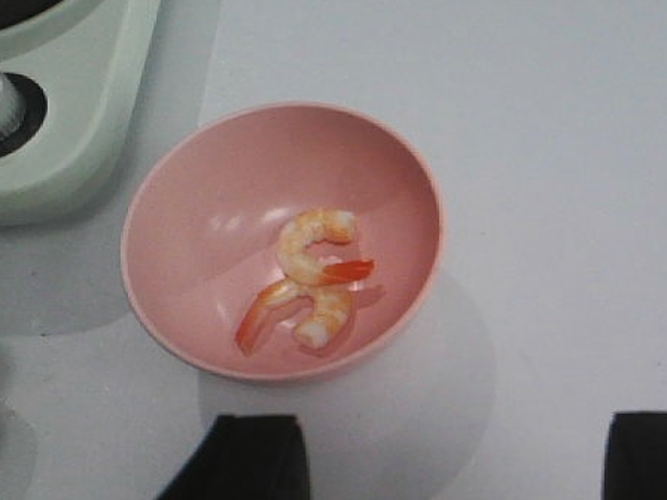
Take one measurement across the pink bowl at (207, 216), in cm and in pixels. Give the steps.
Physical span ≈ 13.2 cm
Edges: (122, 242), (441, 242)
Span in the image = 441 − 122 = 319 px
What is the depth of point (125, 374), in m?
0.34
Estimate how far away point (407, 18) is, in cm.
44.9
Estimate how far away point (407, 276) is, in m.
0.33
